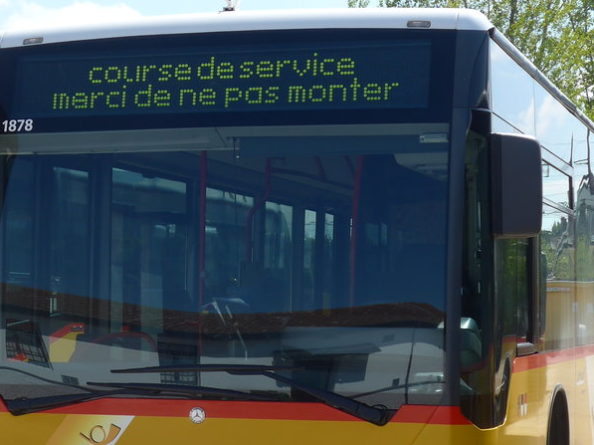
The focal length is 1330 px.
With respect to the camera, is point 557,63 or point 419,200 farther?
point 557,63

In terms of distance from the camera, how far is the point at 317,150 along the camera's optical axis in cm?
631

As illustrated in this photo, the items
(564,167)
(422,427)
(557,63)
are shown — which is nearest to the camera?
(422,427)

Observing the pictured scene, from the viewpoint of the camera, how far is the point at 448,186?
242 inches

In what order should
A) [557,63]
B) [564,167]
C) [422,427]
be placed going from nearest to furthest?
1. [422,427]
2. [564,167]
3. [557,63]

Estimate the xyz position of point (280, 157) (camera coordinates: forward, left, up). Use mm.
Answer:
(6305, 81, 306)

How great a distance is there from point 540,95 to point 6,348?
11.6 ft

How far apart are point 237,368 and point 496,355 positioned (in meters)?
1.22

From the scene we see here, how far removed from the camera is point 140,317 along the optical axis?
627 centimetres

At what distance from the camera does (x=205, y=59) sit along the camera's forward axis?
652 centimetres

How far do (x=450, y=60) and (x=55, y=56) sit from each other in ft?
6.56

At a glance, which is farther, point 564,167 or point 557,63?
point 557,63

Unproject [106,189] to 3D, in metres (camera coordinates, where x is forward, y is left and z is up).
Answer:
(6.47, 0.93, 0.16)

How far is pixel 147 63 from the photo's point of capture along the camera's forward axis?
660 cm

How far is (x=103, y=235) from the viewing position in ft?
21.1

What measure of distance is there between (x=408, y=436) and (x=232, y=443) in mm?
812

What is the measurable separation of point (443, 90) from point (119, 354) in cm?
196

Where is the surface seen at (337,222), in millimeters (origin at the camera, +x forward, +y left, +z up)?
(6109, -186, -1)

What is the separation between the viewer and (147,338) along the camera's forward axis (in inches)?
246

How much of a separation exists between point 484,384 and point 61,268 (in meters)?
2.09

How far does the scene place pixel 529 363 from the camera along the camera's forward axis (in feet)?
23.6

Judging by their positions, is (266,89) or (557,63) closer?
(266,89)

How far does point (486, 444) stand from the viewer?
240 inches
